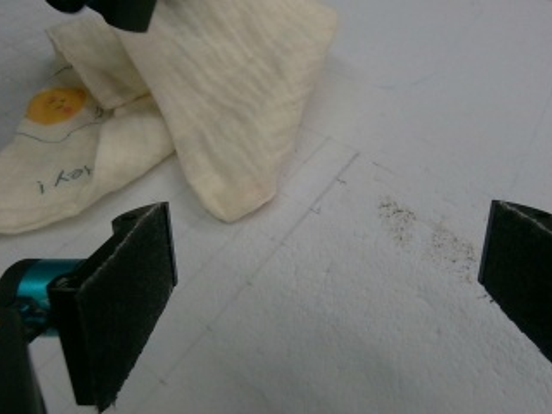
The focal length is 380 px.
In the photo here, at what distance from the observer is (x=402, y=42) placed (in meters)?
0.272

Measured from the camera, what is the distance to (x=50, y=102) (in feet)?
0.773

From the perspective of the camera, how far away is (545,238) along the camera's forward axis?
72 millimetres

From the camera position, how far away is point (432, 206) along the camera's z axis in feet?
0.580

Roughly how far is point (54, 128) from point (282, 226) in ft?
0.499

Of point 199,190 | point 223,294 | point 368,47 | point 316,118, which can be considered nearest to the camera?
point 223,294

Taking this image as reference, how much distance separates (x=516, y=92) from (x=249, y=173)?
181 mm

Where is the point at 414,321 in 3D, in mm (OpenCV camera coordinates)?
(53, 44, 142)

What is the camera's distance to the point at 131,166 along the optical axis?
19.4cm

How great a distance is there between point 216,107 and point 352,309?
119 millimetres

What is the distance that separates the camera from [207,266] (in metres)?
0.161

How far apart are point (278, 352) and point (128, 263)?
79 millimetres

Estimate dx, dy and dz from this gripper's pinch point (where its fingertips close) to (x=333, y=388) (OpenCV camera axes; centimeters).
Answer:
(0.8, 5.6, 1.6)

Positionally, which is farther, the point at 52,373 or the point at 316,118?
the point at 316,118

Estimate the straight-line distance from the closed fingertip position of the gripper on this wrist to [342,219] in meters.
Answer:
0.064

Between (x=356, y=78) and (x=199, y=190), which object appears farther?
(x=356, y=78)

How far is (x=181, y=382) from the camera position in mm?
132

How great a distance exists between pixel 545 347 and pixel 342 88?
0.638 ft

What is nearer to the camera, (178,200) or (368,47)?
(178,200)

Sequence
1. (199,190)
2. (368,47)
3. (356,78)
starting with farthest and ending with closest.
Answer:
(368,47) → (356,78) → (199,190)

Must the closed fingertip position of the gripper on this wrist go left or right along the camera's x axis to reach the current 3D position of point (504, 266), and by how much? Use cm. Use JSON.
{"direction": "right", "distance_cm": 4.1}

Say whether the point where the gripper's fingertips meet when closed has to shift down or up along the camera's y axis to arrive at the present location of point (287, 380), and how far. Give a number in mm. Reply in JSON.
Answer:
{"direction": "down", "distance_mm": 54}

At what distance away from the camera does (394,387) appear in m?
0.128

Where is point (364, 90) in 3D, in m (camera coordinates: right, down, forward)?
(0.057, -0.074, 0.236)

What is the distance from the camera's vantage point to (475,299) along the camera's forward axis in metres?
0.146

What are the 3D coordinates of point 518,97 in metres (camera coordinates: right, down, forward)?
(0.151, -0.068, 0.227)

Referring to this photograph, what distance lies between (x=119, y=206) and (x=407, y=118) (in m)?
0.165
